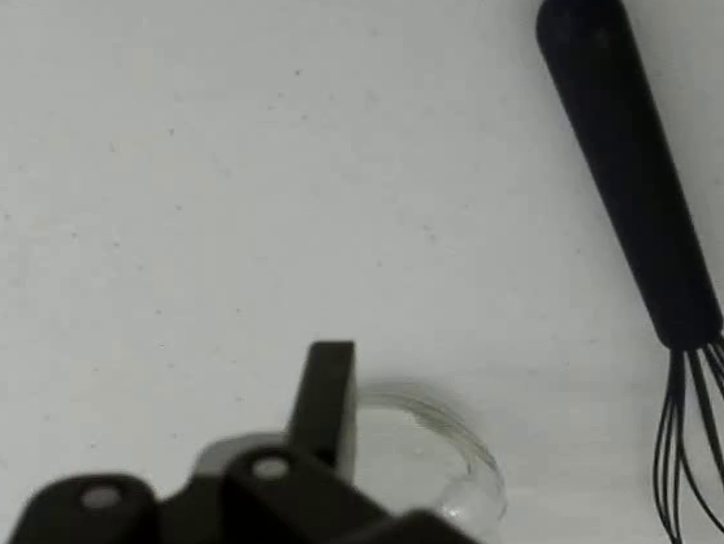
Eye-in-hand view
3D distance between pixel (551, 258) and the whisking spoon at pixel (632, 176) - 4.5 cm
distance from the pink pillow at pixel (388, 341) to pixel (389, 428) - pink pillow not visible
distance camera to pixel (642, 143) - 26.5 cm
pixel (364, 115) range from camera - 27.1 cm
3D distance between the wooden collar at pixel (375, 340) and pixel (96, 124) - wooden collar not found
